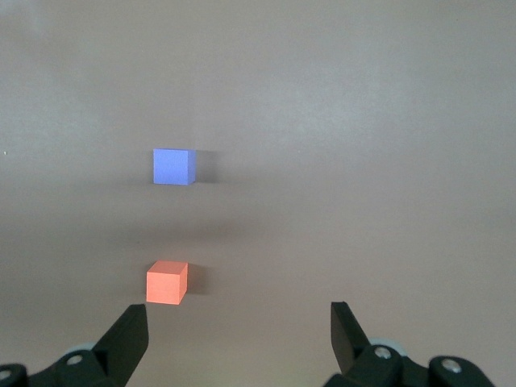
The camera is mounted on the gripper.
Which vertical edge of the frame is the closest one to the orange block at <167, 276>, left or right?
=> Left.
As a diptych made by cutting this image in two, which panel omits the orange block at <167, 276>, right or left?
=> Right.
